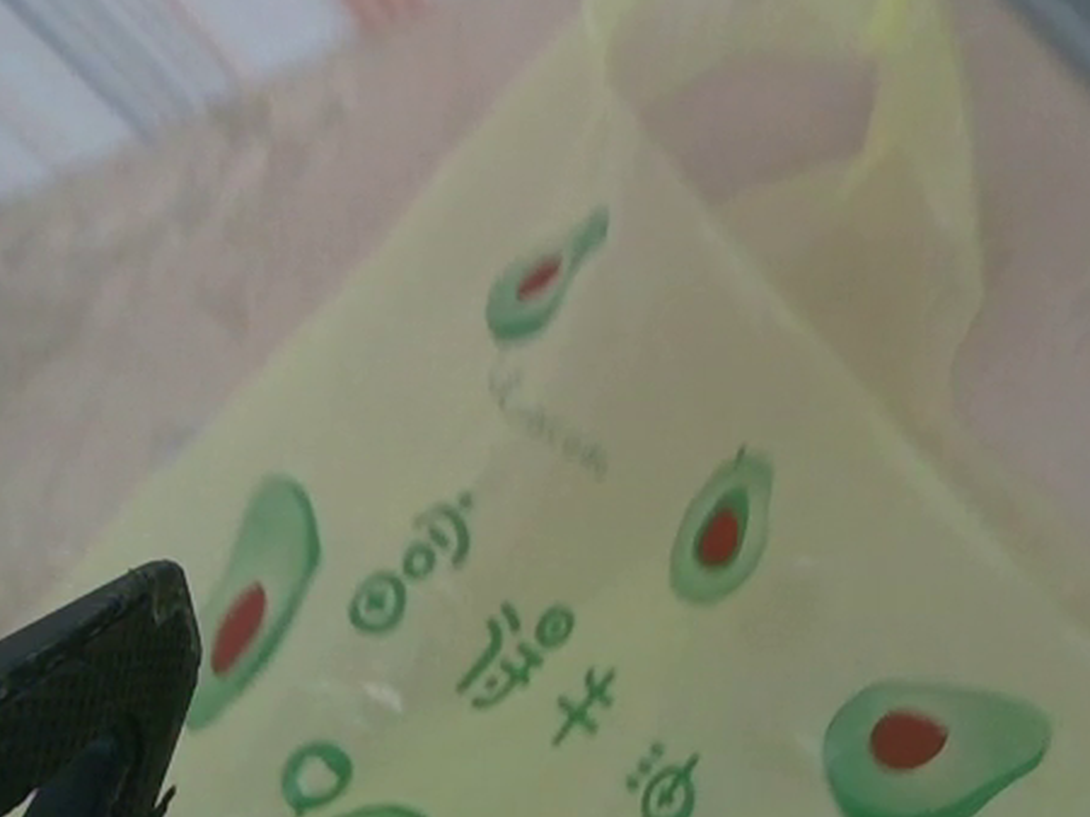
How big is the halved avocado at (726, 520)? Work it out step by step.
Actual size ≈ 4.9 cm
Edge pixels: (699, 602), (749, 453)
Size in pixels = √((749 - 699)² + (602 - 453)²) = 157 px
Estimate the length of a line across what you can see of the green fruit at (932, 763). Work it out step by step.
Actual size ≈ 5.4 cm
Edge pixels: (825, 763), (1035, 763)
Size in pixels = 1035 - 825 = 210 px
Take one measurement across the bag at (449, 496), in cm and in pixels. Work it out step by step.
Actual size ≈ 30.6 cm
Edge pixels: (85, 563), (950, 405)
Size in pixels = √((950 - 85)² + (563 - 405)²) = 879 px
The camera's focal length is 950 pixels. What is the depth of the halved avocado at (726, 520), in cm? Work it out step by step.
Distance from the camera = focal length · actual size / size in pixels = 950 · 4.9 / 157 = 29.6 cm
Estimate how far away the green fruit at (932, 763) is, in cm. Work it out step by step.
Distance from the camera = focal length · actual size / size in pixels = 950 · 5.4 / 210 = 24.4 cm
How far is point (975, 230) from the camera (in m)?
0.332
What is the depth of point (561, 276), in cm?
35.9
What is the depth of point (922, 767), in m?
0.251
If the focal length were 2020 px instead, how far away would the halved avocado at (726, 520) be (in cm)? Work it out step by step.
Distance from the camera = focal length · actual size / size in pixels = 2020 · 4.9 / 157 = 63.0 cm
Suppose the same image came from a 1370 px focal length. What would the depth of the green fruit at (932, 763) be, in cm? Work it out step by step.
Distance from the camera = focal length · actual size / size in pixels = 1370 · 5.4 / 210 = 35.2 cm
